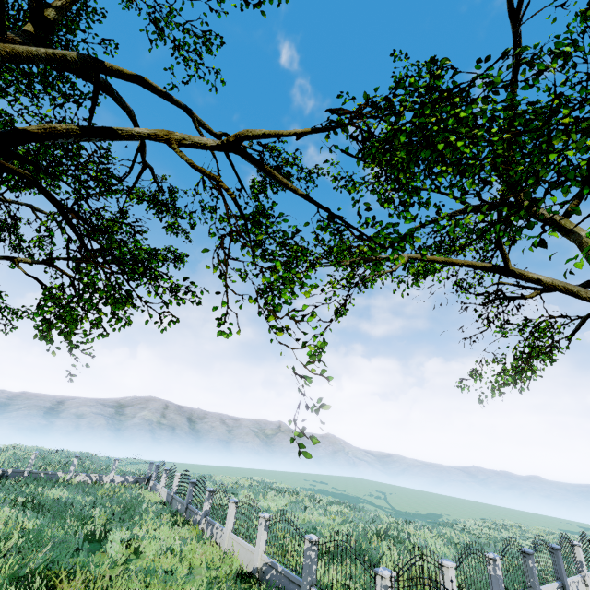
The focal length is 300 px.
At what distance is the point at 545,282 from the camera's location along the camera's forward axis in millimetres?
13906

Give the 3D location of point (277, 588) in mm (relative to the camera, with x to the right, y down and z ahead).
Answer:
(-614, 10575, 10625)

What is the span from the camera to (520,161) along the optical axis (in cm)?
660

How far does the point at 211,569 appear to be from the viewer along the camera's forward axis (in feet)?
41.9

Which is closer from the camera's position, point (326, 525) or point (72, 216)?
point (72, 216)

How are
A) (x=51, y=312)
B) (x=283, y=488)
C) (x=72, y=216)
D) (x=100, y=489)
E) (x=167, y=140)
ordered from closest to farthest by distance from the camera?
(x=167, y=140)
(x=72, y=216)
(x=51, y=312)
(x=100, y=489)
(x=283, y=488)

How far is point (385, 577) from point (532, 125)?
1195 cm

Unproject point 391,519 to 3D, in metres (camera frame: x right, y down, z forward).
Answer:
(9.02, 21.01, 27.61)

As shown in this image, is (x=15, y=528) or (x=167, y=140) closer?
(x=167, y=140)

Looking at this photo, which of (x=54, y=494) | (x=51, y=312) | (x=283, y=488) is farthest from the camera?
(x=283, y=488)

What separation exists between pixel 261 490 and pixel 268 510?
1041 centimetres

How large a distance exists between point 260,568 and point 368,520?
16.5 m

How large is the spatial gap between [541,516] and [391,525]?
45.0 m

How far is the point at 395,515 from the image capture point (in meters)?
32.3

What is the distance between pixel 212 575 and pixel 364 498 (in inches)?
1553

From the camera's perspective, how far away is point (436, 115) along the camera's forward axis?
26.9 ft

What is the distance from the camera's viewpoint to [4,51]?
7.42 m

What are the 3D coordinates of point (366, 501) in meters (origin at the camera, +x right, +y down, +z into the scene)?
(9.69, 28.06, 40.00)

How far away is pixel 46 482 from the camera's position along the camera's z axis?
2320 centimetres

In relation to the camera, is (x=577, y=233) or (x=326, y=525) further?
(x=326, y=525)

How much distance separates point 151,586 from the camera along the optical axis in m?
10.7

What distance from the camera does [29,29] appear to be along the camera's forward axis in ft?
29.4

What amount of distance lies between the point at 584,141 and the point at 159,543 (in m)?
20.0
